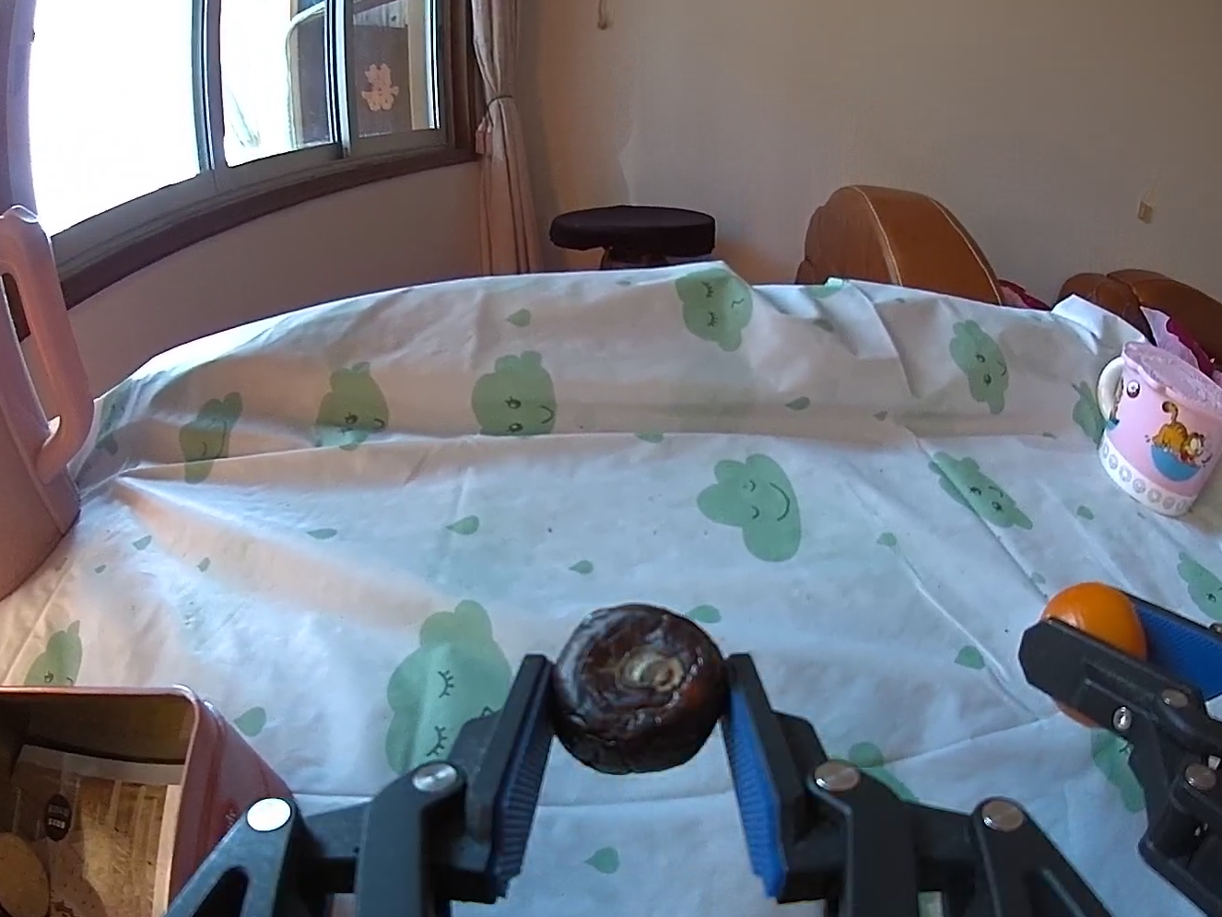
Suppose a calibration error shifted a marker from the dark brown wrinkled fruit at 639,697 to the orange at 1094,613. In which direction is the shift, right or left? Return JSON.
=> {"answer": "right"}
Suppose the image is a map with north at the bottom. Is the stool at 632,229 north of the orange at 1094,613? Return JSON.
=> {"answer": "no"}
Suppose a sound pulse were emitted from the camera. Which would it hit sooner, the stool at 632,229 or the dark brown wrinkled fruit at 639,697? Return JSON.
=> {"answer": "the dark brown wrinkled fruit"}
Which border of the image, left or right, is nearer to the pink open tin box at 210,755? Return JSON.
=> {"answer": "left"}
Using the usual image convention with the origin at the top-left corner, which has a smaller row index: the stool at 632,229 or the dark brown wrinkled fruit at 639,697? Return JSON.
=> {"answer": "the stool"}
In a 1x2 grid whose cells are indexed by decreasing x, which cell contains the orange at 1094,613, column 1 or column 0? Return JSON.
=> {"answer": "column 0"}
